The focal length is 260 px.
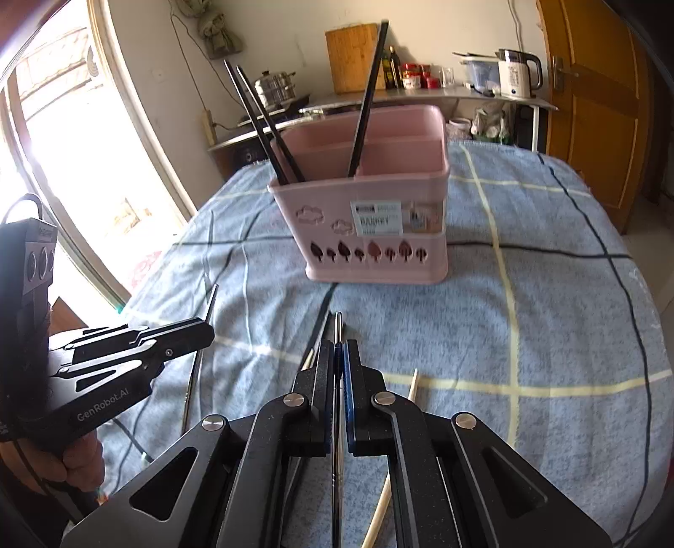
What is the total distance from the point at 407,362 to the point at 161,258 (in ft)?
1.521

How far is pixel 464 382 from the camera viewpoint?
162mm

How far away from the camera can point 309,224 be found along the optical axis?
222 millimetres

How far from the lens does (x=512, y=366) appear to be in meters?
0.156

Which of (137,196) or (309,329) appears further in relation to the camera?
(137,196)

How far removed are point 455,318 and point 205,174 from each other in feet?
5.153

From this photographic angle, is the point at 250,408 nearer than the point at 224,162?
Yes

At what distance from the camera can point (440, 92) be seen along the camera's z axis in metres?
0.879

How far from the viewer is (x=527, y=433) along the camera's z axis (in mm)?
119

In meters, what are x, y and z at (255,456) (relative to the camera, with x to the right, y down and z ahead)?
(-0.020, 0.043, 0.051)

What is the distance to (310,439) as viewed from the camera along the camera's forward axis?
6.3 cm

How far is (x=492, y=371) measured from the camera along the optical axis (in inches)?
6.29

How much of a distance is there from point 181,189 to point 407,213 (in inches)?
57.72

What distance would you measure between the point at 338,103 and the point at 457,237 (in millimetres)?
1078

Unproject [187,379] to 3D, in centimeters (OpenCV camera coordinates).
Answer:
(-15.2, 9.9, 22.1)

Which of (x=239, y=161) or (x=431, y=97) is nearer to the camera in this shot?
(x=431, y=97)

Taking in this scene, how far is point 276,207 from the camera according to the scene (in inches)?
15.54
